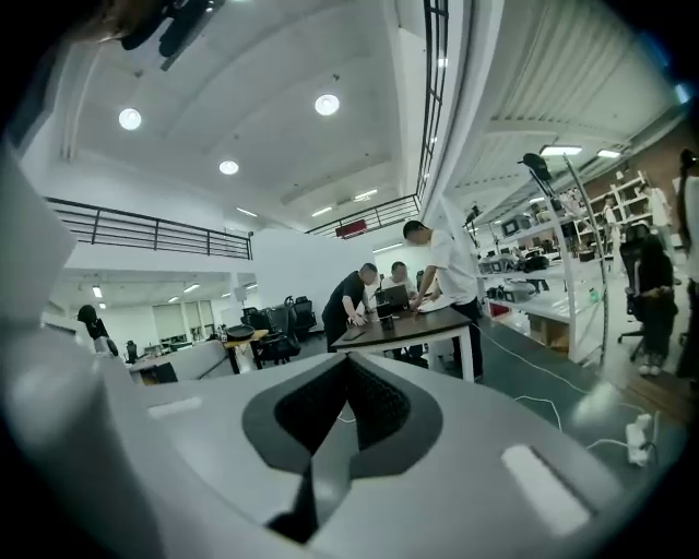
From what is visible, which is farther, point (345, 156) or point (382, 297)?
point (345, 156)

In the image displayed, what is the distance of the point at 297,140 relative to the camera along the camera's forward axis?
416.0cm

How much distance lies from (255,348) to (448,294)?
2424 millimetres

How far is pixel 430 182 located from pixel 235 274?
5.402 meters

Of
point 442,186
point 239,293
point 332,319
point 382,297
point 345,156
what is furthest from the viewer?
point 345,156

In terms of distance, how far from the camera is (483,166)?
2.255 m

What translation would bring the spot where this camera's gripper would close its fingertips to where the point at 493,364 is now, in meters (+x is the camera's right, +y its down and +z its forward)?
(1.362, 0.806, 1.054)

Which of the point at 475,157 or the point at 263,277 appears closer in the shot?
the point at 475,157

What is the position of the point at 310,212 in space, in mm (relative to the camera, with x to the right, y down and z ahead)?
(-2161, -3353, 8561)

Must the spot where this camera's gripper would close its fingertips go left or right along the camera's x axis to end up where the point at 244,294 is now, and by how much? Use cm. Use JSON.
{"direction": "left", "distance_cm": 274.9}

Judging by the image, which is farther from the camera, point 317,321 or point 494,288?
point 317,321

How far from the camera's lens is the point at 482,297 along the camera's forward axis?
2.352 m

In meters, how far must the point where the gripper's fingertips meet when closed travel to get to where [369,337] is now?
0.889

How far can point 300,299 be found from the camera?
422.5 cm

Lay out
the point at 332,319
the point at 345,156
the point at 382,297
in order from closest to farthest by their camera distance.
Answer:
1. the point at 382,297
2. the point at 332,319
3. the point at 345,156

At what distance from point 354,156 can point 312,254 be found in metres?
4.179

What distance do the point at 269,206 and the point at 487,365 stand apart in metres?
8.481

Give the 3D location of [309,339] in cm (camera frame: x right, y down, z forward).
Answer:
(-103.6, 165.8, 397.1)

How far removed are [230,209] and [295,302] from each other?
4916 millimetres

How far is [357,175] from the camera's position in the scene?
257.18 inches

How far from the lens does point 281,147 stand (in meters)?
4.251

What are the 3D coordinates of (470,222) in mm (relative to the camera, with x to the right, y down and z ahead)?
(1820, -787, 2133)

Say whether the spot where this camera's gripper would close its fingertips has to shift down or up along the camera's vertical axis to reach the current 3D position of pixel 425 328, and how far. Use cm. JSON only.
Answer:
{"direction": "down", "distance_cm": 24.5}

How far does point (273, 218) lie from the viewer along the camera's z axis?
714.2cm

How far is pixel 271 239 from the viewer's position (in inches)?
189.55

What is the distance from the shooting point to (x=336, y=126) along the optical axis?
3984mm

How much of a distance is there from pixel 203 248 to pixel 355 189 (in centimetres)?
666.5
